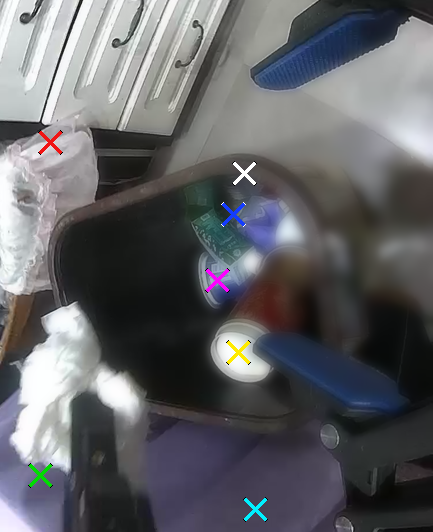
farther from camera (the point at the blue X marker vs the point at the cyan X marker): The point at the blue X marker.
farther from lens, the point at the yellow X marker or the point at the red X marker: The point at the red X marker.
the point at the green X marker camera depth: 23.8 centimetres.
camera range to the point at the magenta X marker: 53.5 centimetres.
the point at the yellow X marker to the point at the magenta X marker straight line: 21.5 centimetres.
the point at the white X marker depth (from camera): 22.4 centimetres.
